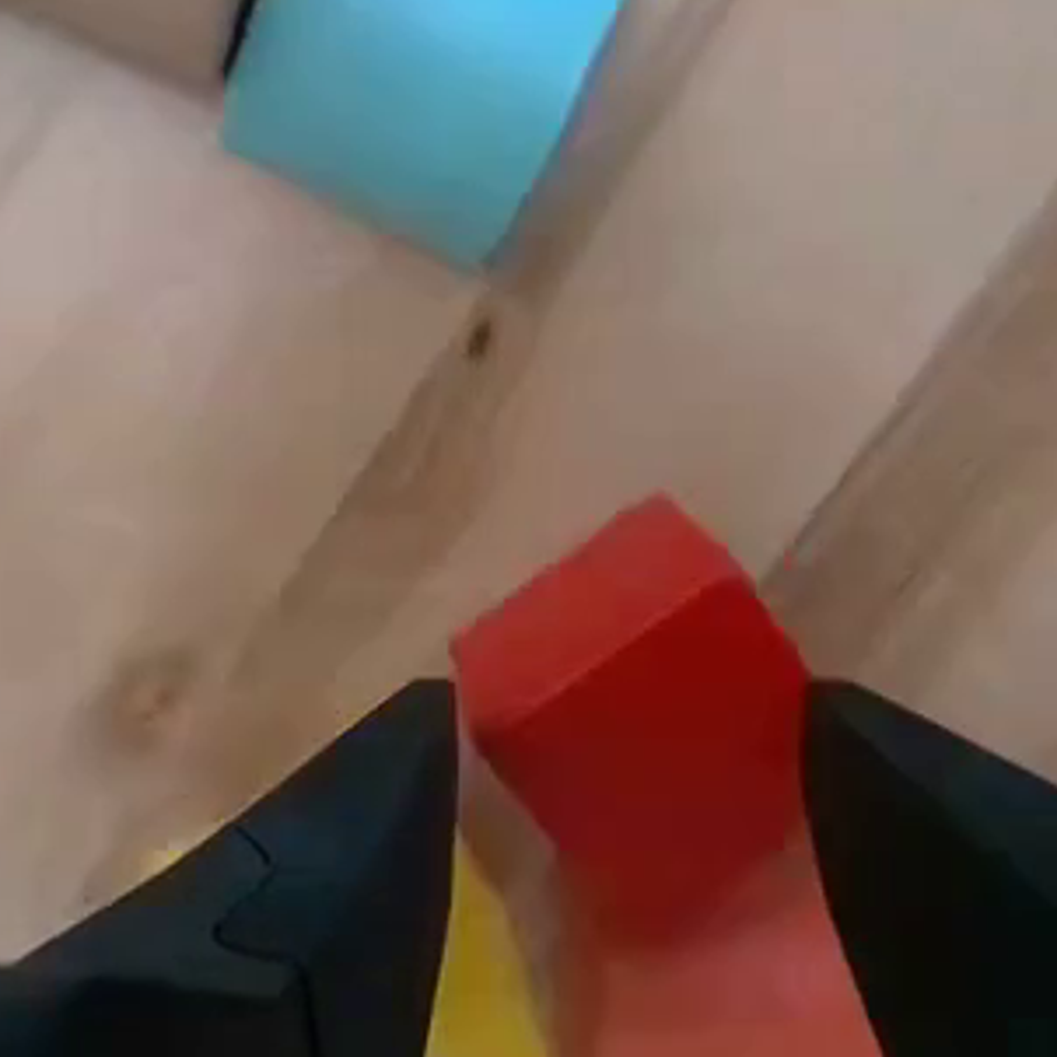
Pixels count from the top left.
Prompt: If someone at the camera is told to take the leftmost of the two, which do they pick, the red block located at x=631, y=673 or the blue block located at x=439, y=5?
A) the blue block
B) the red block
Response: A

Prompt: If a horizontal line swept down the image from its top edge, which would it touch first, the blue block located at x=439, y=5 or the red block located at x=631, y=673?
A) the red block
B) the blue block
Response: B

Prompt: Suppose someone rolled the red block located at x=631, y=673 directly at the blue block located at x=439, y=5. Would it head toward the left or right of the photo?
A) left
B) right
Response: A

